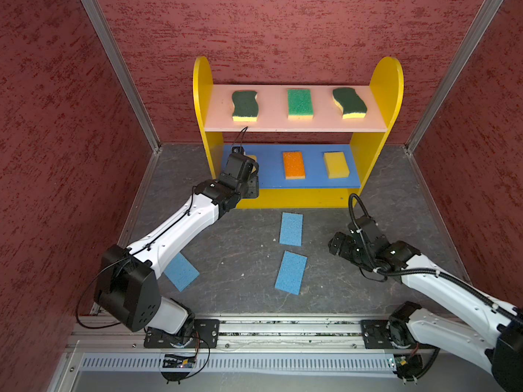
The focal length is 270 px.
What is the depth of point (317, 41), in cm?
89.0
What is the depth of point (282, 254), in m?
0.901
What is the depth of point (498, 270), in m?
0.792
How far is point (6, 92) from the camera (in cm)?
56.8
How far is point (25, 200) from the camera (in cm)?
61.4
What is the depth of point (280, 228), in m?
0.959
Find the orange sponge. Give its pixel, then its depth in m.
(294, 163), 0.959 m
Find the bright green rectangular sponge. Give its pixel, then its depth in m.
(300, 107), 0.732 m
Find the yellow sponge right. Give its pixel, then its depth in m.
(337, 166), 0.941 m
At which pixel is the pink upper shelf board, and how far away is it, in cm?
(272, 100), 77.7 cm
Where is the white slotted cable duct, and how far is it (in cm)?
(88, 362), 72.5 cm
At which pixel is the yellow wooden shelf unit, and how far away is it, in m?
(202, 74), 0.652 m
